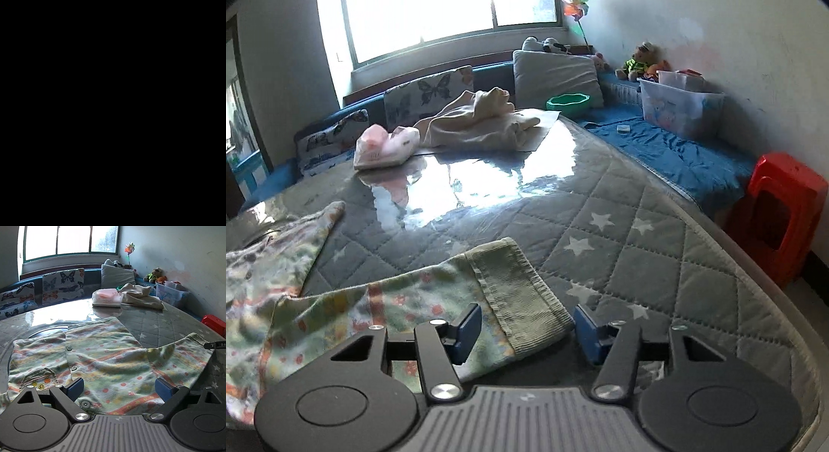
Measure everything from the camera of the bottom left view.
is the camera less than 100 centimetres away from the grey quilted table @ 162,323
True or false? true
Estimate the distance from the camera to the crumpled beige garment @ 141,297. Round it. From the lens, the crumpled beige garment @ 141,297 is about 60 centimetres away.
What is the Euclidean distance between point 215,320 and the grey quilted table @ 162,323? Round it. Point 215,320 and the grey quilted table @ 162,323 are 112 centimetres apart.
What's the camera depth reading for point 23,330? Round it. Point 23,330 has a depth from the camera of 37 centimetres.
